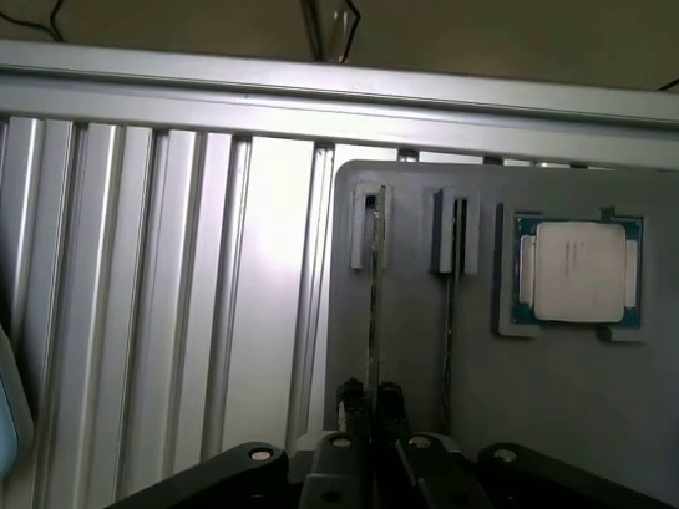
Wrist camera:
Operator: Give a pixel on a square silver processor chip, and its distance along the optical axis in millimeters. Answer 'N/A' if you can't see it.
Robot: (579, 273), 207 mm
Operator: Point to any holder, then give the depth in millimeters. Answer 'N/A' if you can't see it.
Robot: (579, 412), 218 mm
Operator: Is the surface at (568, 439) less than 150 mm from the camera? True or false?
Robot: False
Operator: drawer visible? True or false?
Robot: False
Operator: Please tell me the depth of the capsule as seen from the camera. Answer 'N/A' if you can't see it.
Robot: N/A
